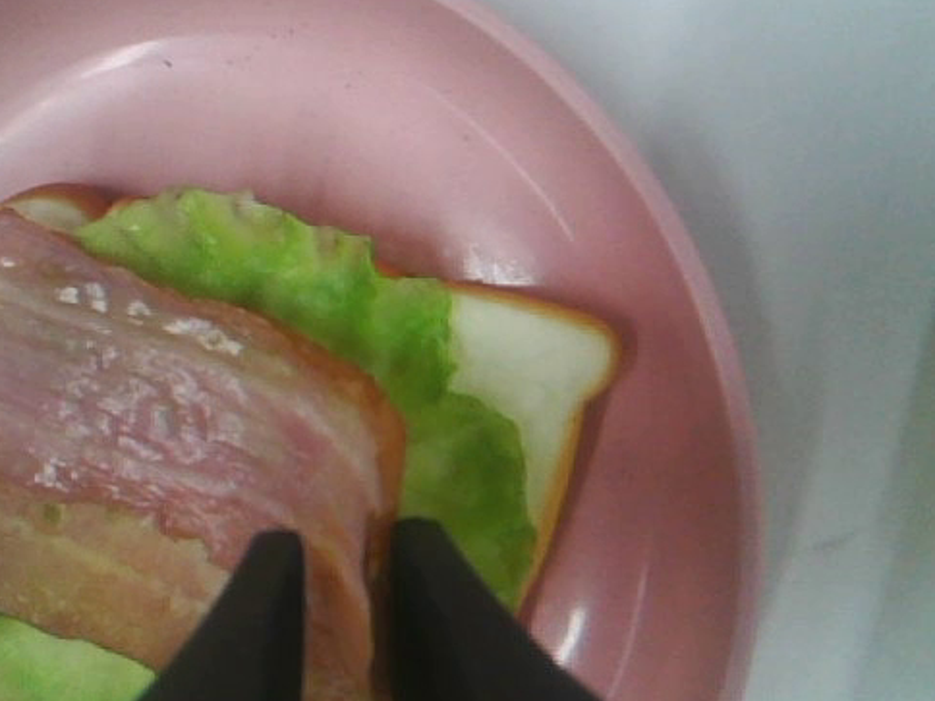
Q: What is the depth value of the plate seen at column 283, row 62? A rough figure will do. Spell it out.
A: One hundred eighty-nine millimetres
Q: Identify whether the bacon is left or right of the gripper in the image.
A: Left
Q: Ignoring left-right and up-down, how far ahead of the fingers along the gripper's axis is the bacon? A rough figure will do. Spell it out.
A: Fifty-seven millimetres
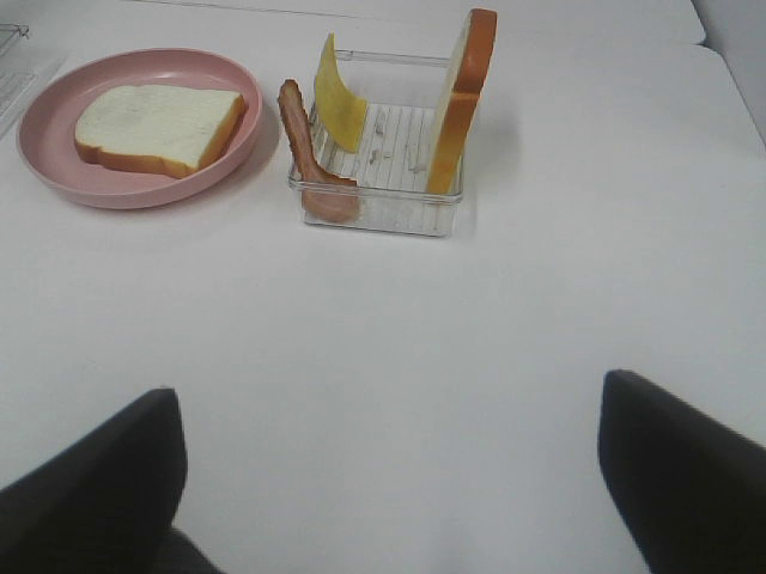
Q: What is the depth value of the bacon? A rough figure will do. Spell it out.
A: Four hundred sixty-five millimetres
Q: Identify whether the bacon is left or right of the gripper in the image.
A: Left
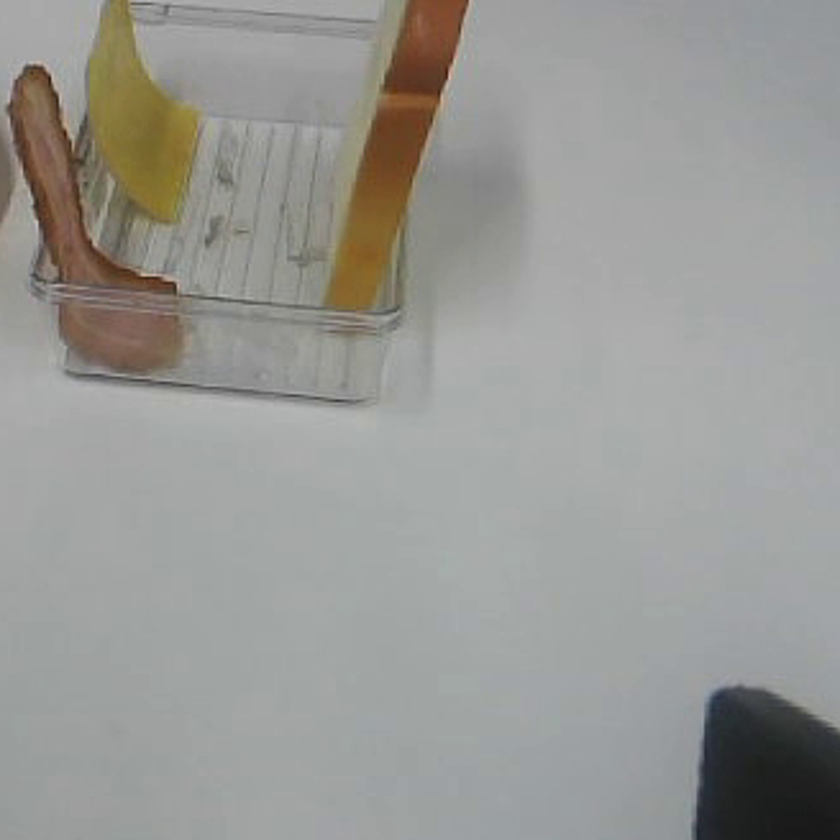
Q: What is the depth value of the bacon? A rough figure will do. Spell it out.
A: Four hundred sixty-five millimetres
Q: Identify whether the bacon is left or right of the gripper in the image.
A: Left
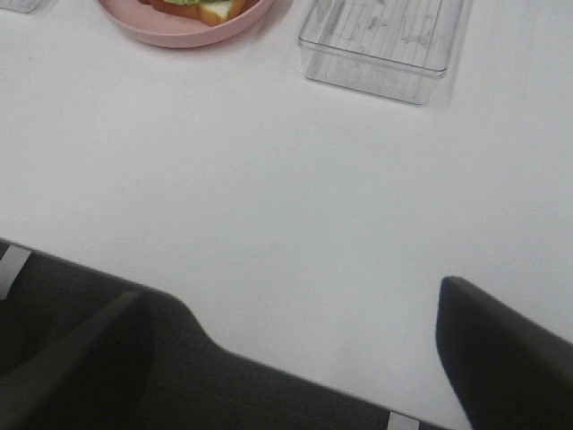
Q: What is the depth value of the plate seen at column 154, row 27? A rough figure will do. Spell it out.
A: Four hundred sixty-five millimetres
Q: Identify whether the plate is left or right of the gripper in the image.
A: Left
